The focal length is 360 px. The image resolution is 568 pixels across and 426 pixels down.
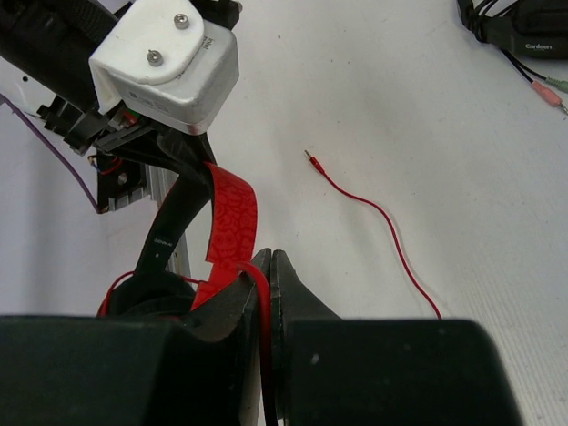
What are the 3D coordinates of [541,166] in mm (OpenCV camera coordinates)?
(245, -45, 335)

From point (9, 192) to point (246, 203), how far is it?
27.57 inches

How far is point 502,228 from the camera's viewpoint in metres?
0.333

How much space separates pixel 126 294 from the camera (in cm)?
29.6

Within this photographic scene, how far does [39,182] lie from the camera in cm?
68.0

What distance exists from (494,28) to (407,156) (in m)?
0.149

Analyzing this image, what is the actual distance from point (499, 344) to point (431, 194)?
1.199 feet

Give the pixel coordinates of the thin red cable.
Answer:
(266,300)

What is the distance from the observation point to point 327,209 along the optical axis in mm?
413

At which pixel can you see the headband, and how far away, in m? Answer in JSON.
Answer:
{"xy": [233, 224], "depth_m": 0.237}

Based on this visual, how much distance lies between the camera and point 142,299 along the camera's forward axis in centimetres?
30.3

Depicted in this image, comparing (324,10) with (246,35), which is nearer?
(324,10)

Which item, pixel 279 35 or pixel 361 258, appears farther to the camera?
pixel 279 35

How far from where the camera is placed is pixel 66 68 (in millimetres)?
185

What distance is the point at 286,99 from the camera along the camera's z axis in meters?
0.487

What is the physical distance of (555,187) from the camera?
325 mm

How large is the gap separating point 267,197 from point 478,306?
26.1 centimetres

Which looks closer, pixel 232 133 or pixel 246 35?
pixel 232 133

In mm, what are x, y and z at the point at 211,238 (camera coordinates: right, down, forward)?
(-46, 17, 227)
